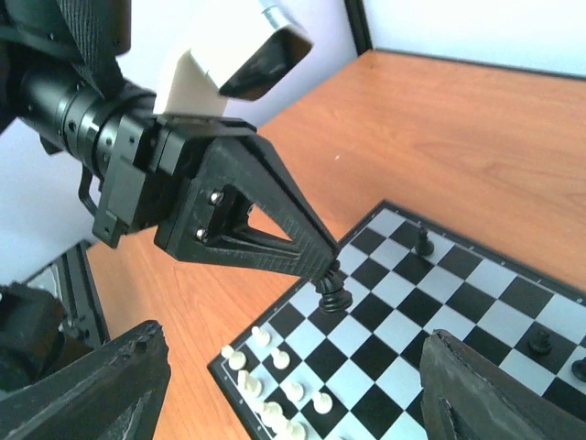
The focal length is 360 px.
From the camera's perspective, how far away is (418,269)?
0.364 meters

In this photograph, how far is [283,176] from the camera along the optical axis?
0.631 feet

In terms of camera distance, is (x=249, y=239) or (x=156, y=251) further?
(x=156, y=251)

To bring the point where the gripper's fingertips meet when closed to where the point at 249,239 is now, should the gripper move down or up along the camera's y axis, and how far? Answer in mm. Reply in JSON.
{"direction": "up", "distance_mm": 21}

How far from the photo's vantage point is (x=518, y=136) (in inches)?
18.06

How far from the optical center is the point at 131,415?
80 mm

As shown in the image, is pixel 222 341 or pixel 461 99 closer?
pixel 222 341

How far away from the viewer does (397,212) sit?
0.424 m

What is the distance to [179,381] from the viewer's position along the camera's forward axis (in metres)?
0.393

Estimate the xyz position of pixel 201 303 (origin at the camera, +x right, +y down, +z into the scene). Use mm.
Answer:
(-116, 109, 458)

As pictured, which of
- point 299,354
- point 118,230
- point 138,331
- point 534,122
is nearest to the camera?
point 138,331

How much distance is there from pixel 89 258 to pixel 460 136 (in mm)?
628

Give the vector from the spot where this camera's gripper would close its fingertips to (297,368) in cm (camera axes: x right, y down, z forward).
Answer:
(0.3, 10.9, 24.4)

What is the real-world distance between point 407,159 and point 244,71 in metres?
0.397

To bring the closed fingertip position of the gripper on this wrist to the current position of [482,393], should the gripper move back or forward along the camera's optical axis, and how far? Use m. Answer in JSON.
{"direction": "back", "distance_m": 0.031}

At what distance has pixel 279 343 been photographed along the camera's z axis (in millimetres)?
364

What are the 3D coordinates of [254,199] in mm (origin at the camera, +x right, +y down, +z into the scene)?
(-18, -9, 169)

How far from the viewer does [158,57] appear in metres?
0.611

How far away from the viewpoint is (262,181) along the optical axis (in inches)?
6.66

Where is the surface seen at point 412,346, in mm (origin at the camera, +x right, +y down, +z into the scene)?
(106, 113, 315)

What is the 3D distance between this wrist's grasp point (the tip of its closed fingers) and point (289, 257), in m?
0.083

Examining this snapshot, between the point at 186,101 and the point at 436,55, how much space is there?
2.213 ft

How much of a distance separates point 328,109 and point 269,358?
0.476 metres

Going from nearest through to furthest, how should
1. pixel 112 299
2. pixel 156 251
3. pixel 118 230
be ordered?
pixel 118 230 < pixel 112 299 < pixel 156 251

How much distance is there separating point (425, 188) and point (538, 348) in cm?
22.9

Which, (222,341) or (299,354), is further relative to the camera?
(222,341)

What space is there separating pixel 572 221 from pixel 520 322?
13.8 centimetres
